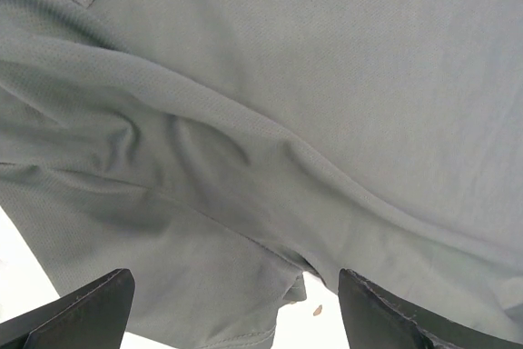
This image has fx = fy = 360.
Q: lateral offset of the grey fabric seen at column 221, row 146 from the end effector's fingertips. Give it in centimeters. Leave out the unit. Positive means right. -0.9
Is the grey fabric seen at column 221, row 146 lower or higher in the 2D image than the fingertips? higher
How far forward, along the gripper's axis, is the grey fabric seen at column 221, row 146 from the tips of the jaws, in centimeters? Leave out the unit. 7.6
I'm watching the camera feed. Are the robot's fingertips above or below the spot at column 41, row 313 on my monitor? above
